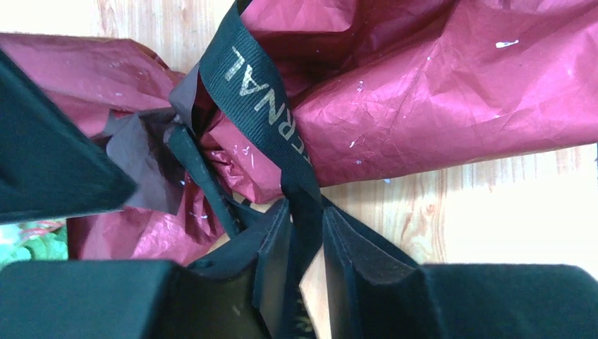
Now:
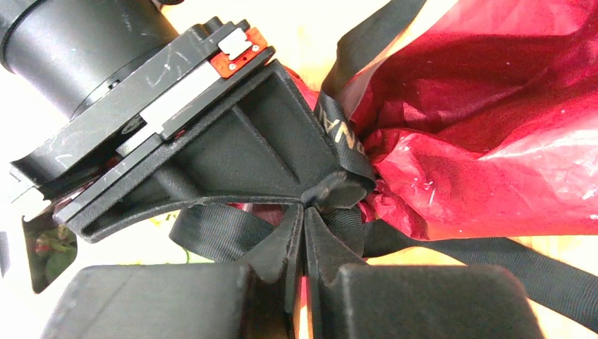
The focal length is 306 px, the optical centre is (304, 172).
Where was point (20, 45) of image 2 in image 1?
out of view
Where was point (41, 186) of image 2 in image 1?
out of view
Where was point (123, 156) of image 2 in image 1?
out of view
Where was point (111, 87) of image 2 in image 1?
out of view
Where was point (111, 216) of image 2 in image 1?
moved
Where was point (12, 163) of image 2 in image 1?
out of view
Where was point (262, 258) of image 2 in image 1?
on the gripper
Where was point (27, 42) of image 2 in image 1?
out of view
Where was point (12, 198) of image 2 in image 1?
out of view
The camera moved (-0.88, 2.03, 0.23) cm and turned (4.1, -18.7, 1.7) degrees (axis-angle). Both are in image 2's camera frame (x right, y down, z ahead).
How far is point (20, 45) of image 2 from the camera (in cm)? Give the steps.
Match in image 1: out of view, so can't triangulate
Depth by eye ≈ 9.8 cm
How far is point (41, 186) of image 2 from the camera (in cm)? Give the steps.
Match in image 1: out of view, so can't triangulate
Depth by eye ≈ 9.4 cm
